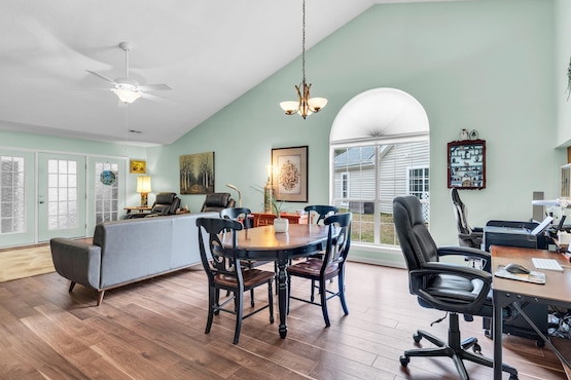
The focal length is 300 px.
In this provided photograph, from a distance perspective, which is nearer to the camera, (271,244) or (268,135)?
(271,244)

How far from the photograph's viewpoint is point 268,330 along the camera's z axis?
257cm

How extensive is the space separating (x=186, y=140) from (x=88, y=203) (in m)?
2.81

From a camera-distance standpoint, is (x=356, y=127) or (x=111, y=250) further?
(x=356, y=127)

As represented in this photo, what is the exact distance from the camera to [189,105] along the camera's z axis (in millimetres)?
6126

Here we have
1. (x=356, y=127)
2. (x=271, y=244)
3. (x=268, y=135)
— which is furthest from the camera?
(x=268, y=135)

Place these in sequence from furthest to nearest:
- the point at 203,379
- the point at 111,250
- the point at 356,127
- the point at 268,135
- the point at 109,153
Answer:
1. the point at 109,153
2. the point at 268,135
3. the point at 356,127
4. the point at 111,250
5. the point at 203,379

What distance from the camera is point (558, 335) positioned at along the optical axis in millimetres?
2374

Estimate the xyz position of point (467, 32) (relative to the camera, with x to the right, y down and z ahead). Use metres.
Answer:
(2.43, -2.10, 3.98)

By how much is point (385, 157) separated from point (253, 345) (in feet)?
11.5

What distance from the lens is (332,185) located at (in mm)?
5175

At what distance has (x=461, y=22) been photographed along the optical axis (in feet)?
13.2

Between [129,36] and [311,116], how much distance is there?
9.79ft

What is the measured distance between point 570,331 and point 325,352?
6.52ft

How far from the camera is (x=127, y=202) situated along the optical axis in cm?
796

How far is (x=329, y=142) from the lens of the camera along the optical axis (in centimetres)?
512

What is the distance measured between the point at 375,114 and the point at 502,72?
1.69 meters

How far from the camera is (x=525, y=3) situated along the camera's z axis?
366cm

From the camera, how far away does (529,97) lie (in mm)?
3629

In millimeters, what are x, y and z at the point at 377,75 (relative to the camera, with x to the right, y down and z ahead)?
(1428, -1788, 4644)

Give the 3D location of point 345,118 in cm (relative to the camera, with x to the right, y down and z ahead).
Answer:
(103, -123, 511)

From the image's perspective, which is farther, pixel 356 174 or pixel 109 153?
pixel 109 153

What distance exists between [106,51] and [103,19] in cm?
61
